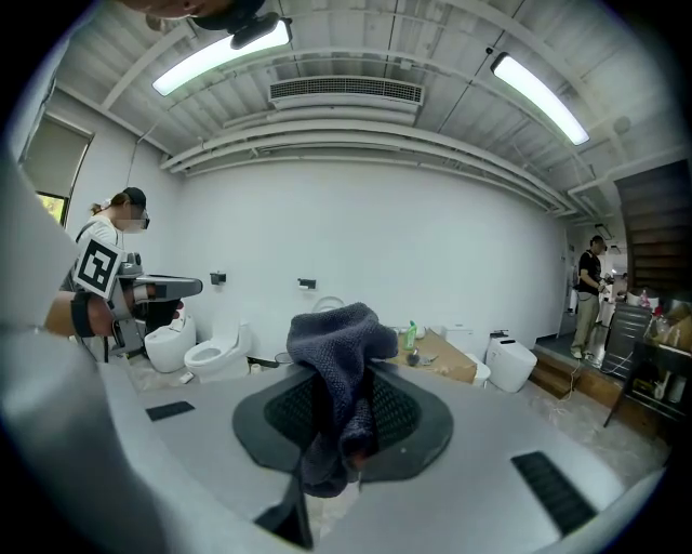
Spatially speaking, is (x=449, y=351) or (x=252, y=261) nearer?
(x=449, y=351)

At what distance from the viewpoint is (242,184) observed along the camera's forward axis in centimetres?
162.1

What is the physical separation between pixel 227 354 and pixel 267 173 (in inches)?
77.50

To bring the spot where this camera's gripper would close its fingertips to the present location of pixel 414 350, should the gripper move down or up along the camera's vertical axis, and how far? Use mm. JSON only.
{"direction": "down", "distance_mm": 499}

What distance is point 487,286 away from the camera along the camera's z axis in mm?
1601

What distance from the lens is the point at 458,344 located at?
1420 mm

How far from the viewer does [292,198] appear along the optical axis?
1616 millimetres

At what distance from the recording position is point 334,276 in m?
1.642

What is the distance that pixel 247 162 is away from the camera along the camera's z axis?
61.17 inches

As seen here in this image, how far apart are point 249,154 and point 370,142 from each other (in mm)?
1482

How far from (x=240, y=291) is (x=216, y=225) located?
898 mm

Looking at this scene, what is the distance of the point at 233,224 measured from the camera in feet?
5.396

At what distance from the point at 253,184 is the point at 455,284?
259.3 cm

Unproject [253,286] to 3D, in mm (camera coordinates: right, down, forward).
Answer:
(-1050, 94, 1665)

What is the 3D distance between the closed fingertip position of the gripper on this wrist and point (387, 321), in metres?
1.650

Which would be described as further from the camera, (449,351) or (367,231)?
(367,231)

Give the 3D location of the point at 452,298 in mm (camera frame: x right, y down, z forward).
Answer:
(1160, 225, 1622)

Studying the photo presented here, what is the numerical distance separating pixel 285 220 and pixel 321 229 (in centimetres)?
41.2

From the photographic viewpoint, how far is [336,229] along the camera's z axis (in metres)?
1.621

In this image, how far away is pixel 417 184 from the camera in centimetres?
158.4

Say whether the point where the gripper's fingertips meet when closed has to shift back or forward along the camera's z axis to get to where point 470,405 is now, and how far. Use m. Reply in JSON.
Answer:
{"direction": "back", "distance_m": 0.062}

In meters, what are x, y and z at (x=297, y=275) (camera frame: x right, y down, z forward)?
(-0.519, -0.025, 1.649)

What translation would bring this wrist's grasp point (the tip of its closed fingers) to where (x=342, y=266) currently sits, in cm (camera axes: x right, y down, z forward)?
(-5.0, -16.5, 152.9)

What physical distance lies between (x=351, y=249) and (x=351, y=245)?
44mm

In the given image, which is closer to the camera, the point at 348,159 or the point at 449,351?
the point at 449,351
